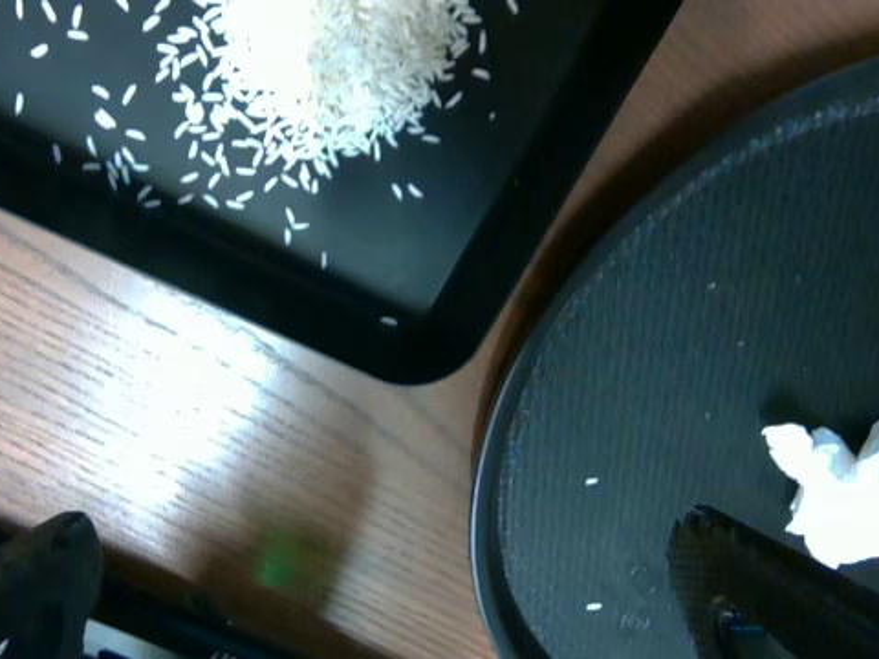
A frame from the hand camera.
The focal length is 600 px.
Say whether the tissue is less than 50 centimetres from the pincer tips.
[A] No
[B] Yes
[B]
